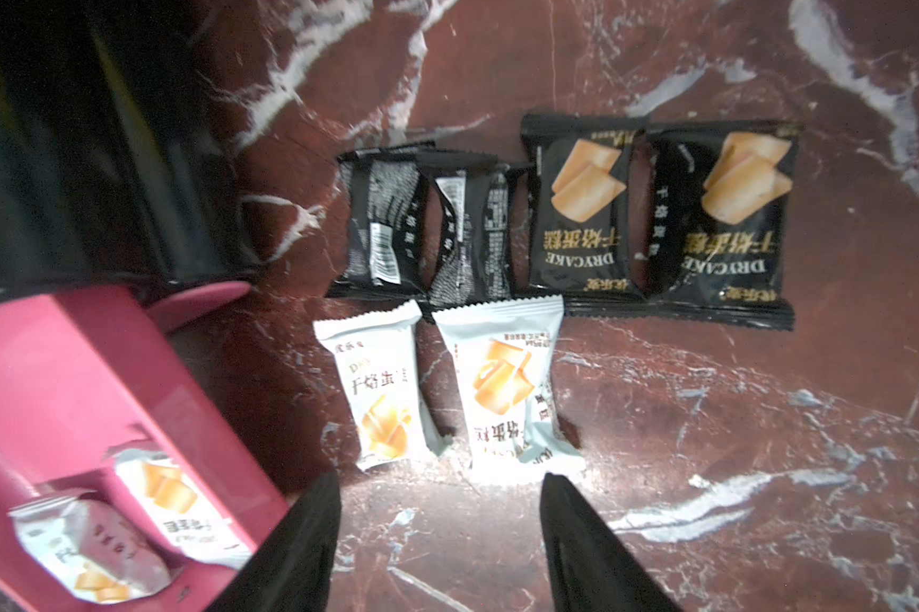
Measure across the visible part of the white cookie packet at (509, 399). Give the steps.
Physical span ≈ 8.1 cm
Edge pixels: (497, 301), (520, 482)
Apparent span = √((520 − 497)² + (482 − 301)²) = 182 px
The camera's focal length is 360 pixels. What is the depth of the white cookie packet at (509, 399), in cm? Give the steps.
Distance = focal length × physical span ÷ apparent span = 360 × 8.1 ÷ 182 = 16.0 cm
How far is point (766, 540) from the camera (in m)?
0.160
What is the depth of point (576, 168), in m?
0.157
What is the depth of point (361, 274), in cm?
17.0
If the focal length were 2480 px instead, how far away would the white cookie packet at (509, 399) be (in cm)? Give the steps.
Distance = focal length × physical span ÷ apparent span = 2480 × 8.1 ÷ 182 = 110.4 cm
